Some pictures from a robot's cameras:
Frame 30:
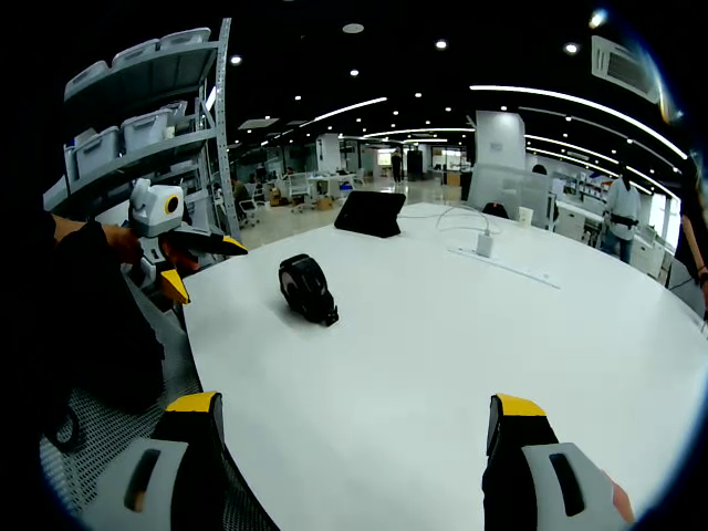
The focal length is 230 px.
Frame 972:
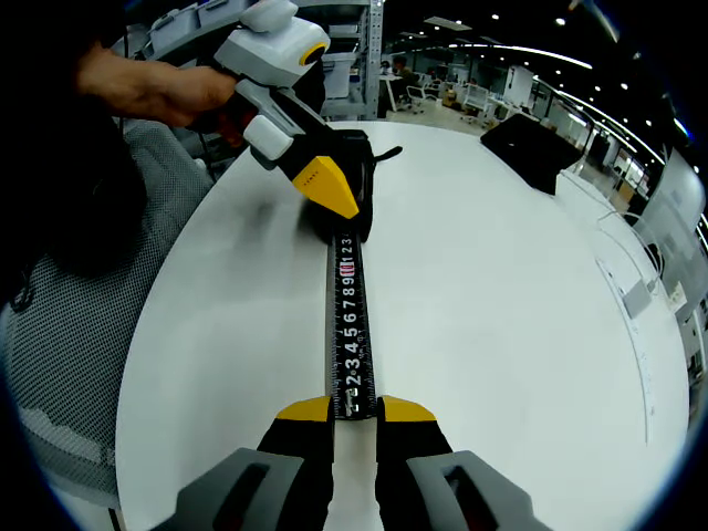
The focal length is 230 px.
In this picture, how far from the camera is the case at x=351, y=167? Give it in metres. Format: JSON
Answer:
{"estimate_m": 0.16}
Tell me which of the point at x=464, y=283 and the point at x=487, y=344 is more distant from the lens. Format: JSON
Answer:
{"estimate": "point at x=464, y=283"}
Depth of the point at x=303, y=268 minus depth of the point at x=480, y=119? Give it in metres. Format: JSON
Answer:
{"estimate_m": -2.83}
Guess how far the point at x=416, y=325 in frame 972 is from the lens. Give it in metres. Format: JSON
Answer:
{"estimate_m": 0.16}
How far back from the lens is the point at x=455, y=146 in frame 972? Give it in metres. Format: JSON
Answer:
{"estimate_m": 0.39}
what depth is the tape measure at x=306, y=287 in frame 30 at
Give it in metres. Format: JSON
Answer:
{"estimate_m": 0.31}
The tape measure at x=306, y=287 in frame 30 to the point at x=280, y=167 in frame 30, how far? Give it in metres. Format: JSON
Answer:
{"estimate_m": 5.64}
